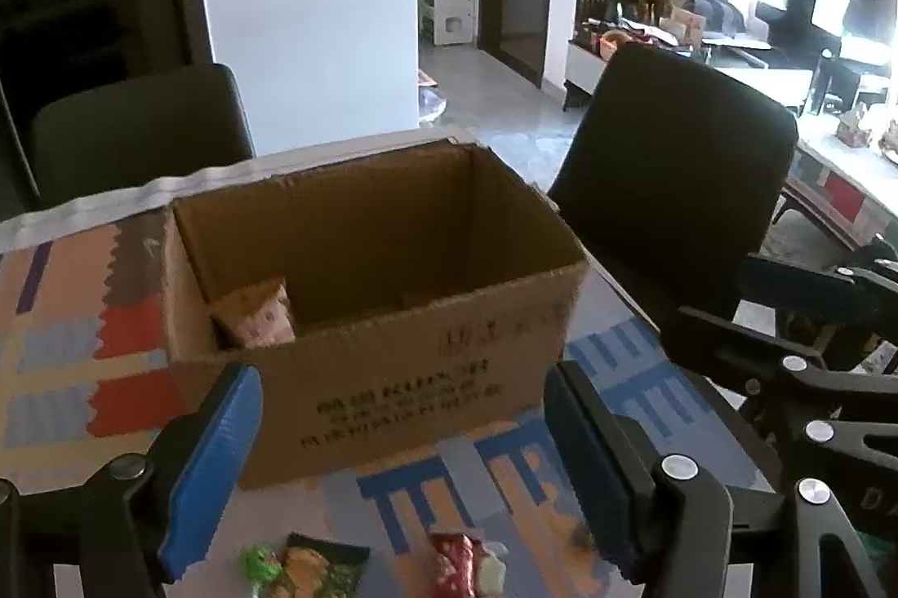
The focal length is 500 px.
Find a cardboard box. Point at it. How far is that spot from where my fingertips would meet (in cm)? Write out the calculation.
Where the fingertips would meet: pixel (401, 370), depth: about 13.1 cm
Cardboard box: pixel (433, 278), depth: about 43.3 cm
Ahead = object depth - fingertip depth = 43.3 - 13.1 = 30.2 cm
Right of the fingertips: about 2.7 cm
Down from the fingertips: about -0.1 cm
Straight-line distance = sqrt(ahead^2 + right^2 + down^2) = sqrt(30.2^2 + 2.7^2 + (-0.1)^2) = 30.3 cm
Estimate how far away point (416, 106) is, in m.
1.529
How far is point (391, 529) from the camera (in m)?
0.284
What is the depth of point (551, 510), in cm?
28.9
